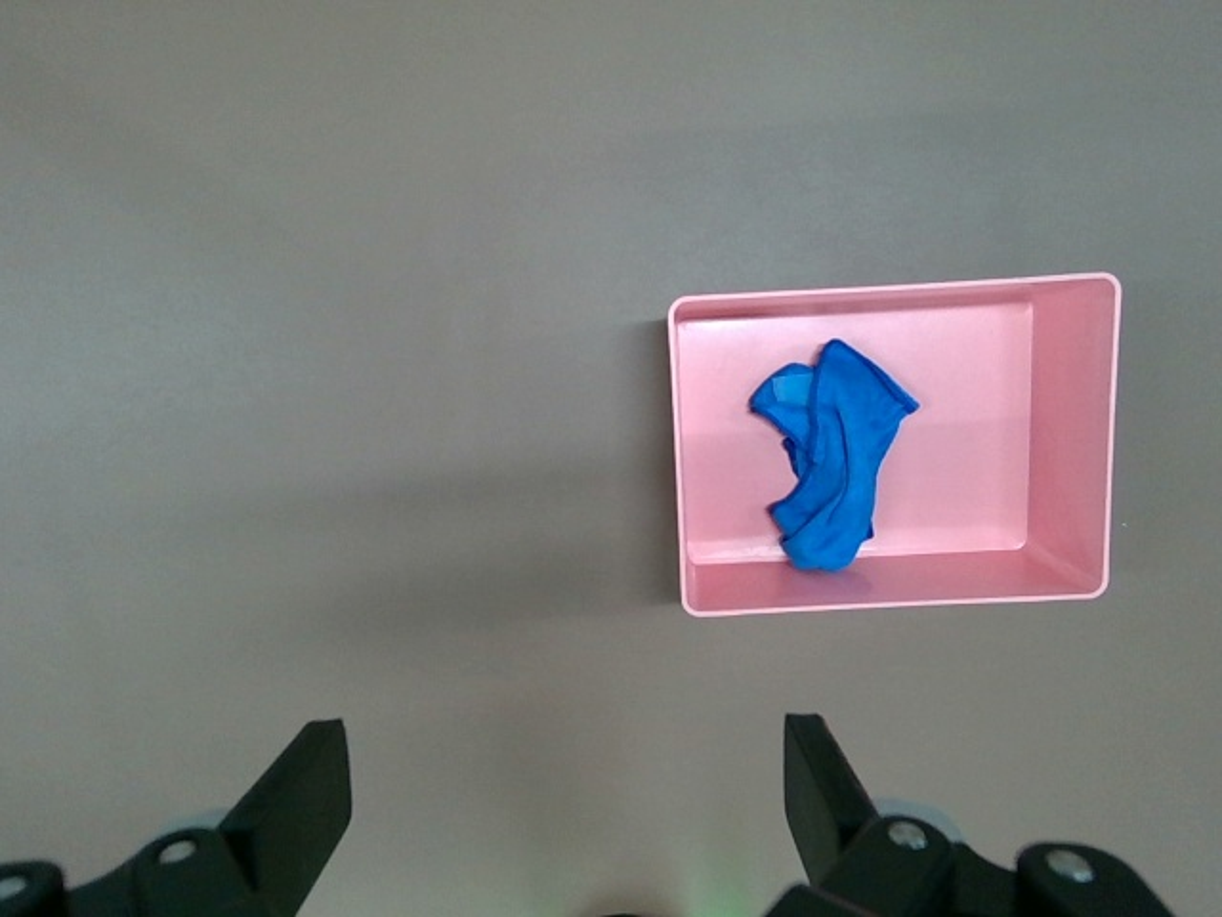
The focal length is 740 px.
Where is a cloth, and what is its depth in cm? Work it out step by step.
Position in the image: (829, 457)
Edges: (782, 546), (853, 350)
Apparent span = √((853 - 782)² + (546 - 350)²) = 208 px
Physical span ≈ 17.4 cm
Depth = focal length · physical span / apparent span = 740 · 17.4 / 208 = 61.9 cm
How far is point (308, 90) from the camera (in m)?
0.611
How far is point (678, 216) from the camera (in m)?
0.614
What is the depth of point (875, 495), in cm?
64.2
